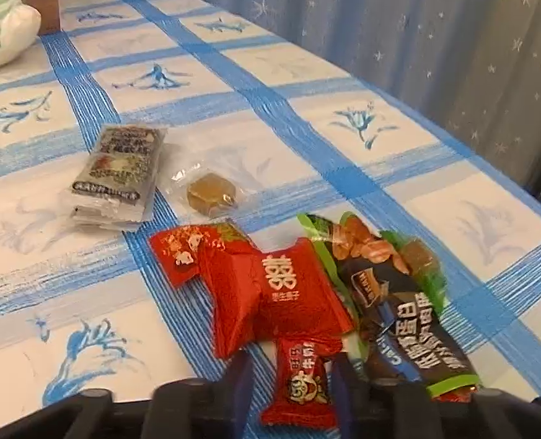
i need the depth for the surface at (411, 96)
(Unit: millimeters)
957 mm

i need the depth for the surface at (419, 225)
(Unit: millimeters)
254 mm

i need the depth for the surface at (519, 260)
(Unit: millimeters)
239 mm

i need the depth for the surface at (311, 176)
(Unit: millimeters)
277 mm

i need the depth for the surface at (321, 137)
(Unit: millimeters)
313 mm

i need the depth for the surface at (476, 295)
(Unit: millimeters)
217 mm

